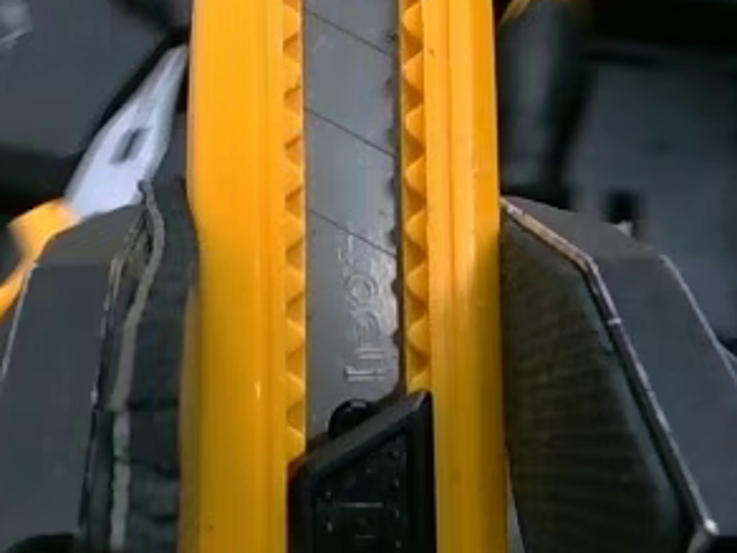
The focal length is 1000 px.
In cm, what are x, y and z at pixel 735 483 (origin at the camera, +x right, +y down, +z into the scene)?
(2.1, 1.2, 6.0)

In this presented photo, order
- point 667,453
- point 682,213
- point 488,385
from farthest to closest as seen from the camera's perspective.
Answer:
point 682,213, point 488,385, point 667,453

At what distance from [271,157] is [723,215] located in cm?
15.9

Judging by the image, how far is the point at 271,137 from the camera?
0.302 ft

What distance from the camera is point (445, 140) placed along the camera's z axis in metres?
0.094

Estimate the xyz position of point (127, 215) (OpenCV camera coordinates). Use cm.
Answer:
(-2.0, -0.5, 8.2)

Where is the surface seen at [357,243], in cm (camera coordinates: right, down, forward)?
(-0.1, -0.3, 9.3)

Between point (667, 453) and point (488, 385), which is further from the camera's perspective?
point (488, 385)

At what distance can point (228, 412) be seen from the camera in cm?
8.4

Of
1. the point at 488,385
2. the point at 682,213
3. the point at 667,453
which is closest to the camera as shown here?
the point at 667,453

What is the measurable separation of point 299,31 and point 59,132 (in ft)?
0.434

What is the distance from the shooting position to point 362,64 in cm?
9.8

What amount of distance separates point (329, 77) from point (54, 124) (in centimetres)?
13.6

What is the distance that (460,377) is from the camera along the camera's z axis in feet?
0.280

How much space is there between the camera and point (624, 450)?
6.4cm

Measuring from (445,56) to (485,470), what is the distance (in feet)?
0.129

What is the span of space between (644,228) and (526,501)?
0.155 meters

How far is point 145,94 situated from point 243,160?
14.3 cm

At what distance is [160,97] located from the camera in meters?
0.221

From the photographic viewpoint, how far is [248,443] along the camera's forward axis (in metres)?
0.084

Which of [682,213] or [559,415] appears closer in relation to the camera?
[559,415]

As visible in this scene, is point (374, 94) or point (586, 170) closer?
point (374, 94)

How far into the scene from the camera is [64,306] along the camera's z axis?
0.216 ft
